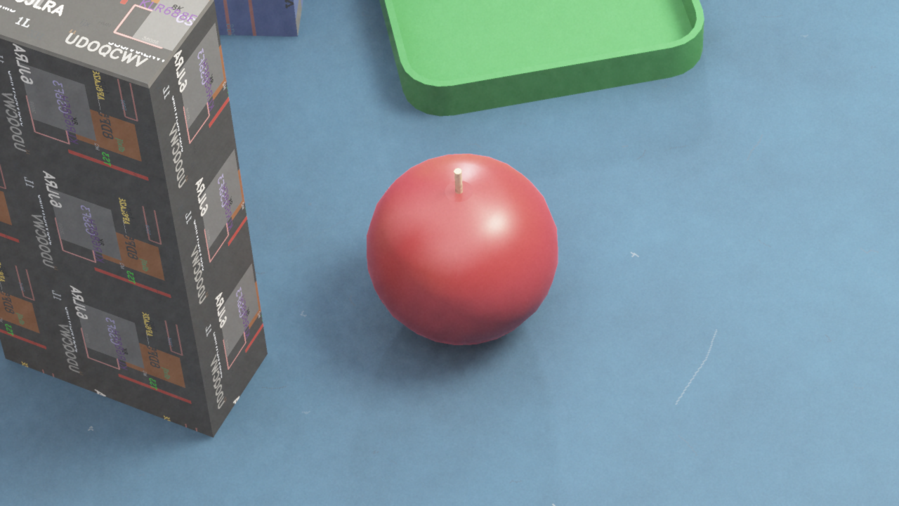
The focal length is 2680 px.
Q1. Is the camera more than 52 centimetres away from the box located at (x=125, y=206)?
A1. yes

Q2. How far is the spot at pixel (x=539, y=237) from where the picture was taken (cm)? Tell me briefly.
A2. Looks like 90 centimetres.

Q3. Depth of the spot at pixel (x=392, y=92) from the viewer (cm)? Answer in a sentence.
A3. I'd estimate 101 centimetres.

